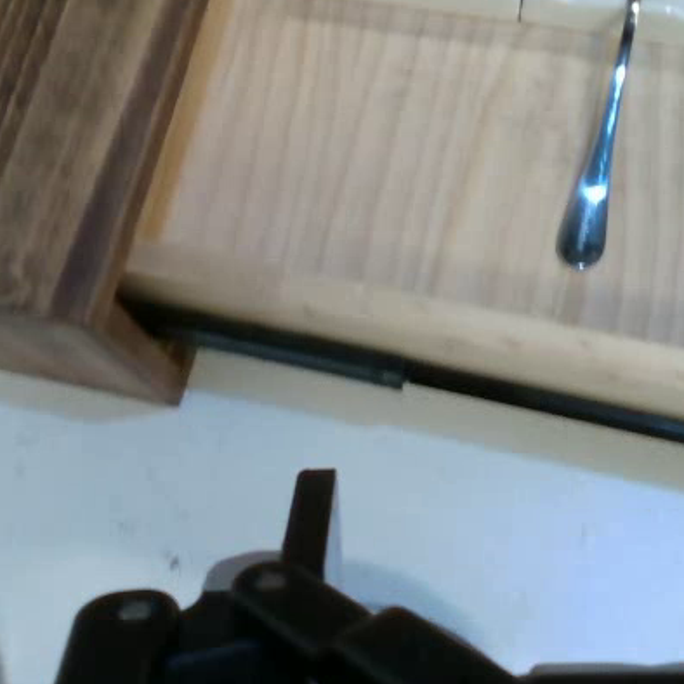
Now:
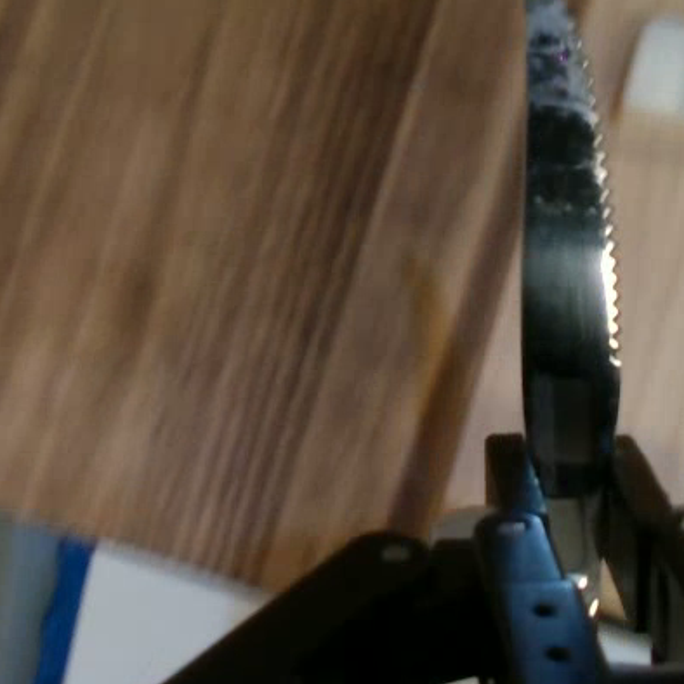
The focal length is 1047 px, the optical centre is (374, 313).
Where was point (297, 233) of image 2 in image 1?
[2, 11]
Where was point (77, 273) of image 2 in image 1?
out of view
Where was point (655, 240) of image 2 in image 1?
[344, 85]
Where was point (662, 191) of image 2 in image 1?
[349, 47]
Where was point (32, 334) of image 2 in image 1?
out of view
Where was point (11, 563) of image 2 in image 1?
out of view
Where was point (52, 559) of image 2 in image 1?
out of view
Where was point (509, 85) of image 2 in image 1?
out of view
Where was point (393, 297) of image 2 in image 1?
[86, 57]
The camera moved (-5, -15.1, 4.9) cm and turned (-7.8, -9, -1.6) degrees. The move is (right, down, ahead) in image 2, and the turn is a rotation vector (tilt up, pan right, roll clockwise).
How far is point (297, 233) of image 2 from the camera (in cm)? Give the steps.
Same point in image 1: (2, 11)
Lens distortion: small
Corrected for the turn = (2, 11) rotated by (7.8, 9, 1.6) degrees = (176, -142)
Shift in y = -142 - 233 = -375 px
Pixels from centre = -142 - 313 = -455 px
Depth = (focal length * move down - pixels from centre * move ahead) / shift = (1047 * (-15.1) - (-455) * 4.9) / (-375) = (-15809.7 - (-2229.5)) / (-375) = -13580.2 / (-375) = 36.2 cm
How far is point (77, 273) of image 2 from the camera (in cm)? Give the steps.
Same point in image 1: out of view, so can't triangulate
Depth by eye ≈ 37.9 cm
